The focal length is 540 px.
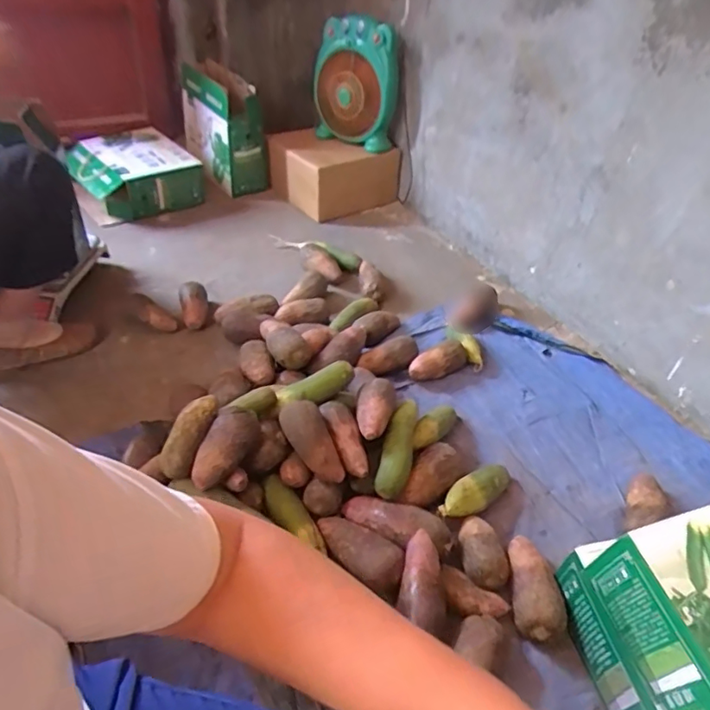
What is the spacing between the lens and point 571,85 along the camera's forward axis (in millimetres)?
1238

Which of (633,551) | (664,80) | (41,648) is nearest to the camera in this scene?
(41,648)

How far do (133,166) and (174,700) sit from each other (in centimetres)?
164.9

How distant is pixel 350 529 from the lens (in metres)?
0.891

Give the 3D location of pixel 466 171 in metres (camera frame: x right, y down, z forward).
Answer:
(0.333, -0.544, 1.614)

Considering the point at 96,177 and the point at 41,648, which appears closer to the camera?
the point at 41,648

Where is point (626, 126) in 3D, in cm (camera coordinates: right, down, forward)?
(57.2, -48.0, 114.3)

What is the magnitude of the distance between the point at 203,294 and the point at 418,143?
882 millimetres

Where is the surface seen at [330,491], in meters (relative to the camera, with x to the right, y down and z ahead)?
(-0.043, 0.241, 0.952)

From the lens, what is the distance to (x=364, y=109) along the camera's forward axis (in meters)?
1.829

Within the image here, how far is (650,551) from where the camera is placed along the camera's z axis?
658 millimetres

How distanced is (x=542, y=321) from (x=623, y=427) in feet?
1.303

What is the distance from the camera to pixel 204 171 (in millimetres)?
1767

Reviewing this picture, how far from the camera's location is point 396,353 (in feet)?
4.079

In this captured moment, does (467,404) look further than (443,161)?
No

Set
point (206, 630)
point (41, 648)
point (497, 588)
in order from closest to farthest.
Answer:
point (41, 648) → point (206, 630) → point (497, 588)

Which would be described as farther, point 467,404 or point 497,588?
point 467,404

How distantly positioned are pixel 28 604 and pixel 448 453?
86.5 cm

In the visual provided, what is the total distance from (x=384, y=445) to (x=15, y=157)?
789 millimetres

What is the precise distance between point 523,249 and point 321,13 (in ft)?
3.746

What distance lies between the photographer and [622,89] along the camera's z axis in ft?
3.705

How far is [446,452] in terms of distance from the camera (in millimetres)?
1015

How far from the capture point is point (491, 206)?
1570mm
